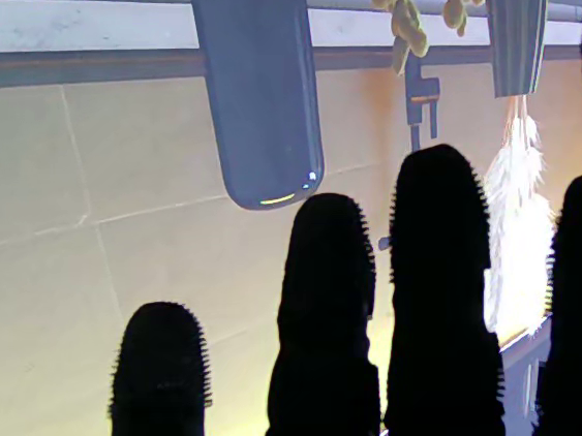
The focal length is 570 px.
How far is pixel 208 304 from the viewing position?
41.2 centimetres

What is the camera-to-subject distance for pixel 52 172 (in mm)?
348

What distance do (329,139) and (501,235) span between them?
0.287 meters

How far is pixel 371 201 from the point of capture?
495 millimetres

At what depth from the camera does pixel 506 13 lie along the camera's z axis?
574 mm

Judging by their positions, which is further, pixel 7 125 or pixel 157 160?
pixel 157 160

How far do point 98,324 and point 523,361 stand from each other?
1.836ft

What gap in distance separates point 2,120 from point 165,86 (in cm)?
9.0

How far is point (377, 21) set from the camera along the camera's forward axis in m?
0.471

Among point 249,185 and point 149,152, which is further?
point 249,185

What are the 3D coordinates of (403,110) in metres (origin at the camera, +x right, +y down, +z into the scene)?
(0.102, -0.096, 0.505)

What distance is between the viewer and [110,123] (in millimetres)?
362

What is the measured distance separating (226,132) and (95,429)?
208mm

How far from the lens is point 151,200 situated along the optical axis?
380mm

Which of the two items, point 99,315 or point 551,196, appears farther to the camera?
point 551,196

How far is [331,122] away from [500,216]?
27.5 cm

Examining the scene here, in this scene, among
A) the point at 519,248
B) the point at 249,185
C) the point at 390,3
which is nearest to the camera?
the point at 249,185

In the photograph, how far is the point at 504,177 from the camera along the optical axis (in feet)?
2.028

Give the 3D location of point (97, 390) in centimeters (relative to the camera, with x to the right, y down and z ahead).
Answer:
(-11.6, 10.8, 37.4)

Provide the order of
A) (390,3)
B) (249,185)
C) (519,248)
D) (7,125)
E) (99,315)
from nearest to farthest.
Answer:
1. (7,125)
2. (99,315)
3. (249,185)
4. (390,3)
5. (519,248)

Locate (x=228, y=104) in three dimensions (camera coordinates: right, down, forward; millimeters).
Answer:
(-38, -75, 404)

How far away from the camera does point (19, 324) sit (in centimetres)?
34.6

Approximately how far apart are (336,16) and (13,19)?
0.215 meters
